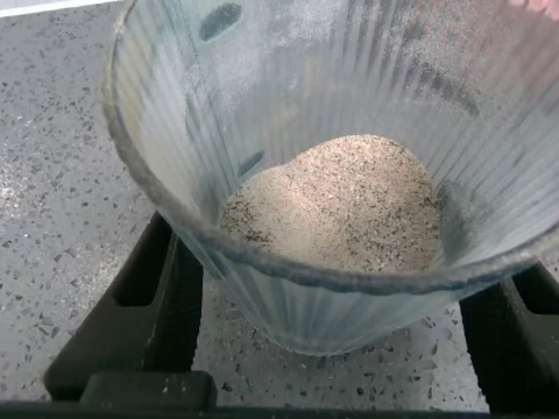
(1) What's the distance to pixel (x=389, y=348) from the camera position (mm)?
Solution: 142
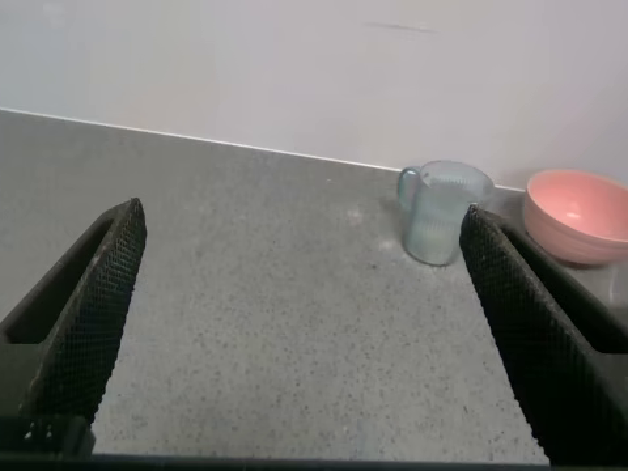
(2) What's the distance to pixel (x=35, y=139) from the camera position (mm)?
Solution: 700
